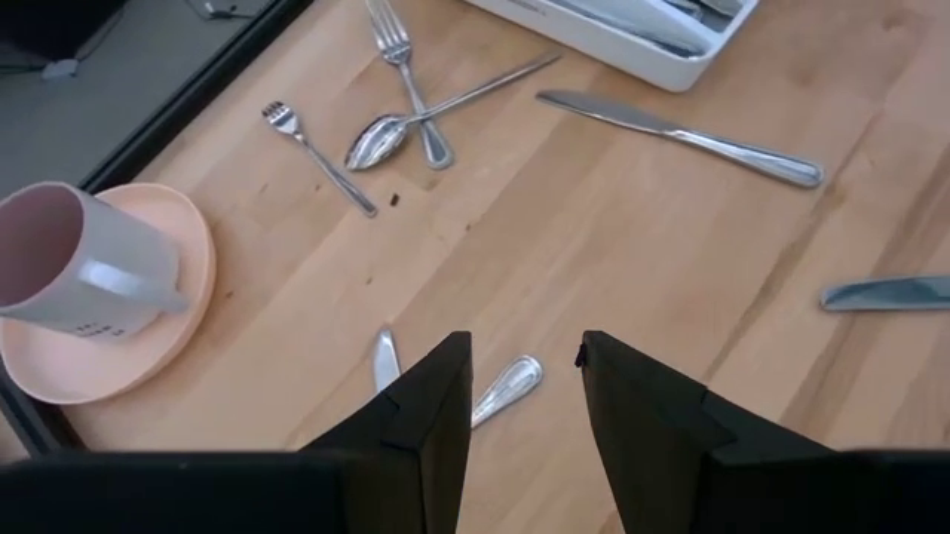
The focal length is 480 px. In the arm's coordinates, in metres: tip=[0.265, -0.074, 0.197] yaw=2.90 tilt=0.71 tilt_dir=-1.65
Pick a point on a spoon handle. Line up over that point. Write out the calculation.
Spoon handle: at (505, 389)
Going straight down, the gripper lands at: (542, 415)
Offset right in the picture ~ -0.024 m
Offset up in the picture ~ 0.017 m
Picture right, in the arm's axes = (cos(yaw), sin(yaw)) = (cos(2.90), sin(2.90)) = (-0.971, 0.239)
Picture up, in the arm's axes = (-sin(yaw), cos(yaw)) = (-0.239, -0.971)
Move = offset right * picture right + offset up * picture up = -0.024 * (-0.971, 0.239) + 0.017 * (-0.239, -0.971) = (0.019, -0.022) m
Target = tip + move = (0.265, -0.074) + (0.019, -0.022) = (0.284, -0.096) m
Length of the move = sqrt(0.019**2 + (-0.022)**2) = 0.029 m
Already lined up (within 0.02 m)? 0.029 >= 0.02, so no
